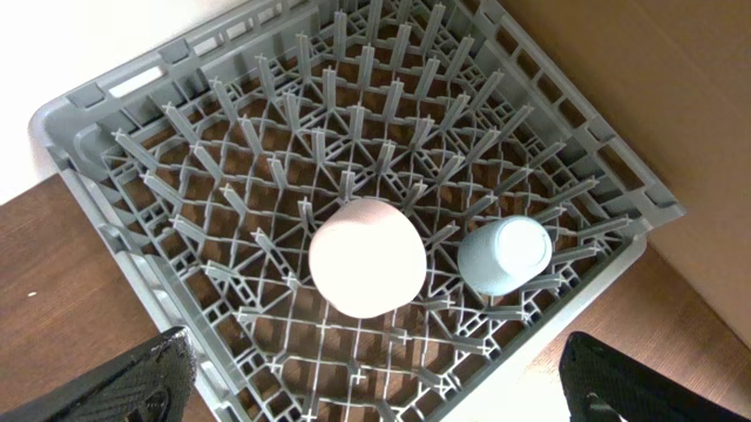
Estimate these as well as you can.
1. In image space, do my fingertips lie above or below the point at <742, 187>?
below
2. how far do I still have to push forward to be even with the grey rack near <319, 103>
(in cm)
43.2 centimetres
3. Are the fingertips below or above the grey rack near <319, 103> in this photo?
below
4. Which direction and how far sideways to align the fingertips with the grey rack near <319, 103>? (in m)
left 0.071 metres
